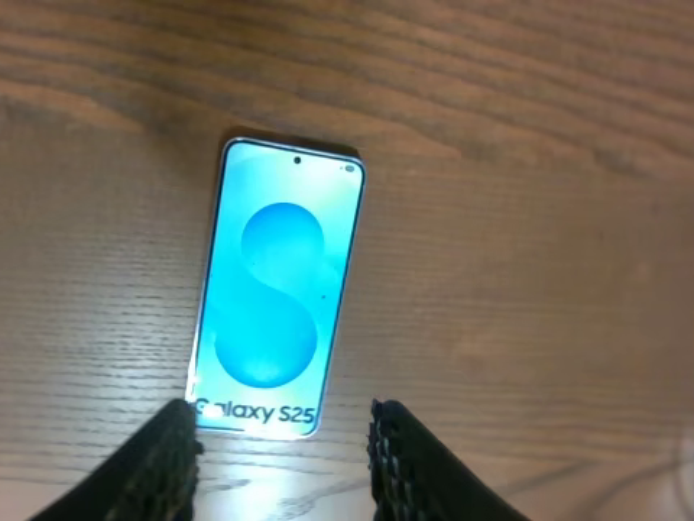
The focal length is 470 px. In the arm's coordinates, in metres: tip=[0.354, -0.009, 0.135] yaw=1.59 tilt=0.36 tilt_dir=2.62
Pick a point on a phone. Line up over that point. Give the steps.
Phone: pixel (291, 183)
Where the gripper would land: (224, 290)
Error right in the picture ≈ 0.032 m
Error up in the picture ≈ 0.050 m
Picture right, in the arm's axes = (cos(yaw), sin(yaw)) = (cos(1.59), sin(1.59)) = (-0.019, 1.000)
Picture up, in the arm's axes = (-sin(yaw), cos(yaw)) = (-1.000, -0.019)
Move = error right * picture right + error up * picture up = 0.032 * (-0.019, 1.000) + 0.050 * (-1.000, -0.019) = (-0.051, 0.031) m
Target = tip + move = (0.354, -0.009) + (-0.051, 0.031) = (0.303, 0.022) m
Distance to move = sqrt((-0.051)^2 + 0.031^2) = 0.060 m
Already lined up (within 0.02 m)? 0.060 >= 0.02, so no
